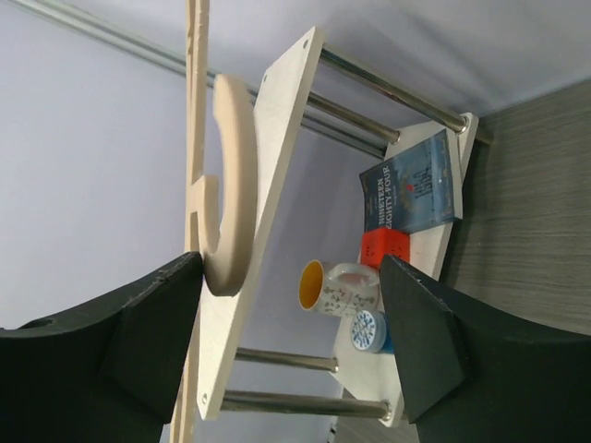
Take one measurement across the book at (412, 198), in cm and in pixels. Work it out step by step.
Physical size ~ 14.7 cm
Edges: (408, 149), (415, 232)
Size in pixels = sqrt((415 - 408)**2 + (232 - 149)**2) = 83 px
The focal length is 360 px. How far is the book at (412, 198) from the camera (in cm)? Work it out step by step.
Depth = focal length * physical size / size in pixels = 360 * 14.7 / 83 = 63.8 cm
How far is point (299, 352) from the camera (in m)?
0.798
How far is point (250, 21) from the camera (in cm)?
54.8
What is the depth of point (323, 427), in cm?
82.2
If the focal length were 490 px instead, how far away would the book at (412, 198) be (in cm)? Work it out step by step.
Depth = focal length * physical size / size in pixels = 490 * 14.7 / 83 = 86.8 cm
